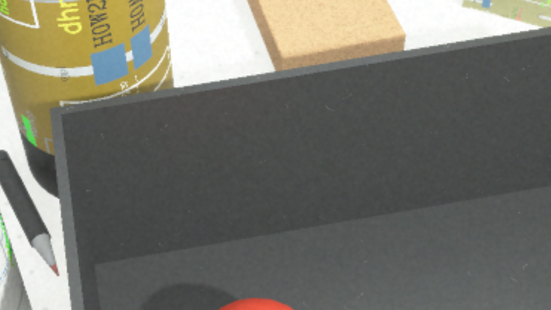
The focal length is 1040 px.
Query: Can you estimate how far the surface at (370, 21) is from the surface at (336, 189) in metres?
Result: 0.134 meters
Query: What's the depth to the surface at (370, 21) in metres?
Result: 0.620 meters
Query: Depth of the marker at (23, 206) from the viewer in metres?
Result: 0.546 meters
Query: What's the depth of the surface at (320, 138) in this frame in metres?
Result: 0.496 meters
